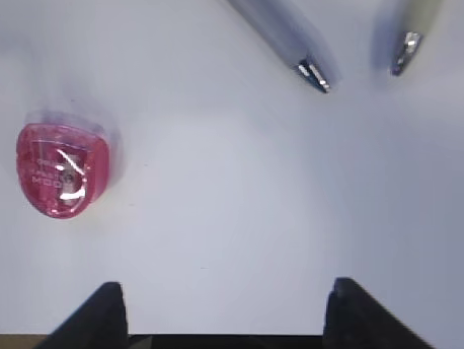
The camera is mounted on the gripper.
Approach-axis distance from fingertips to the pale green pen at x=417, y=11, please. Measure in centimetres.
8.6 centimetres ahead.

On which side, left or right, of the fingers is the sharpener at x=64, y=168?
The sharpener at x=64, y=168? left.

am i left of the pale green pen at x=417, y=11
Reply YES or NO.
YES

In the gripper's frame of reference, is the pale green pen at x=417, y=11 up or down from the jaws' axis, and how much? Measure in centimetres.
Move the gripper 5.7 centimetres up.

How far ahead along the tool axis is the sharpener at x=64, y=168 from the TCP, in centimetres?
Approx. 10.4 centimetres.

